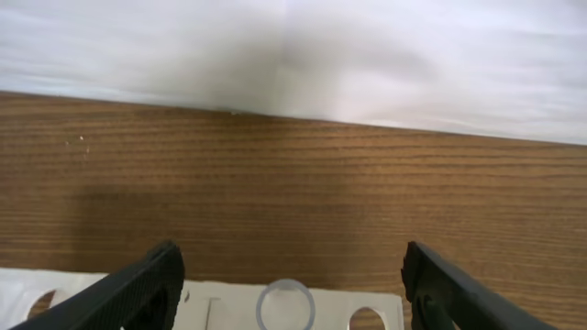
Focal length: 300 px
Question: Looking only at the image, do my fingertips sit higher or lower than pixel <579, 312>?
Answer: higher

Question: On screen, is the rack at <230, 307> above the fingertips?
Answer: no

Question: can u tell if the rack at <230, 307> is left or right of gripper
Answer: left

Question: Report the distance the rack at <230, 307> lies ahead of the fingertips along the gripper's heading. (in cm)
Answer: 5 cm

